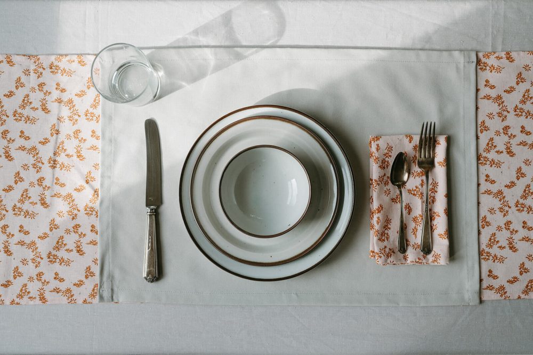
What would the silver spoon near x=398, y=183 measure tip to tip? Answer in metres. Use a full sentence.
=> The physical length of the silver spoon near x=398, y=183 comes to roughly 0.148 metres.
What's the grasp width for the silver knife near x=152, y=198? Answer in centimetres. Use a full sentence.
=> Edge to edge, the silver knife near x=152, y=198 spans 2.0 centimetres.
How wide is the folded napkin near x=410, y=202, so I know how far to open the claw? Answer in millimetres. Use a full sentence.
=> To fit around the folded napkin near x=410, y=202, the fingers should spread 115 millimetres.
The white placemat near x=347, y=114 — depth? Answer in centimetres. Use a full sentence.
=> The range from the camera to the white placemat near x=347, y=114 is 62.7 centimetres.
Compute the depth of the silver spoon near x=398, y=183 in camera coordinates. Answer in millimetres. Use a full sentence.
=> The distance from the camera to the silver spoon near x=398, y=183 is 601 millimetres.
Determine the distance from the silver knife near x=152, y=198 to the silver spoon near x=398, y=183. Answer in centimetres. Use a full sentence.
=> A string stretched from the silver knife near x=152, y=198 to the silver spoon near x=398, y=183 would measure 37.3 centimetres.
